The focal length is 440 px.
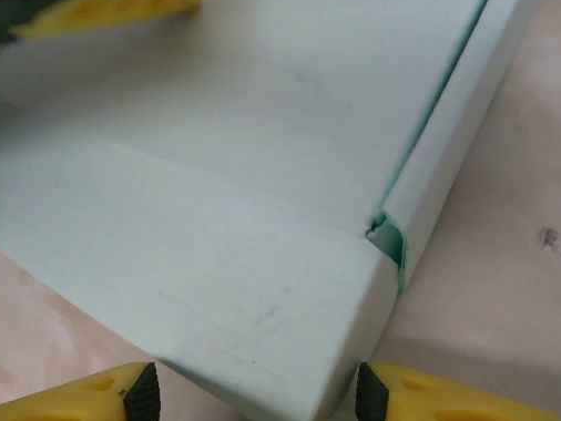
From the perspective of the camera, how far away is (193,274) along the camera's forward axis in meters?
0.092

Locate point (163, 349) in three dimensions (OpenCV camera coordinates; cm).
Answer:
(-2.5, 2.9, 9.0)

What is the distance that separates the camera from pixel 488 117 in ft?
0.427

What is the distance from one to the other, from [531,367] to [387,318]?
0.032 m

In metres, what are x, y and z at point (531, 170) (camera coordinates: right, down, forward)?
(0.067, -0.011, 0.119)

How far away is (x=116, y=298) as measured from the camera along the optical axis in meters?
0.096

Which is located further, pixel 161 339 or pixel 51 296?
pixel 51 296

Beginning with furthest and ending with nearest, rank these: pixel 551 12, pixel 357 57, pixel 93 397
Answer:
pixel 551 12 → pixel 357 57 → pixel 93 397

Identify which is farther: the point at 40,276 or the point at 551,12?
the point at 551,12

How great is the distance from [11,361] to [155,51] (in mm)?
107

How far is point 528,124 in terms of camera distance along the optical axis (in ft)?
0.412

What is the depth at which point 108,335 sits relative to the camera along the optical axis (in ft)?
0.423

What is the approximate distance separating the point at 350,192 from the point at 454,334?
0.150 feet

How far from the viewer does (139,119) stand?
108mm

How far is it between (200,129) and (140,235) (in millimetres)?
28

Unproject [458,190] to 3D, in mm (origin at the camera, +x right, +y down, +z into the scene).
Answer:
(49, -6, 122)

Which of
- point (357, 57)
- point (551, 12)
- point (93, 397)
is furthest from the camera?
point (551, 12)

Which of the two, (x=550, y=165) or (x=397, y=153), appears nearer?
(x=397, y=153)

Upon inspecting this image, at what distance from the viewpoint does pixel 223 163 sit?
0.097 metres

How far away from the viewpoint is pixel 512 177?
120 mm

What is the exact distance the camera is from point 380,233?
0.087m

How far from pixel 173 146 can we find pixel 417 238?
0.198 feet

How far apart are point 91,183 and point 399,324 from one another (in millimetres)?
85
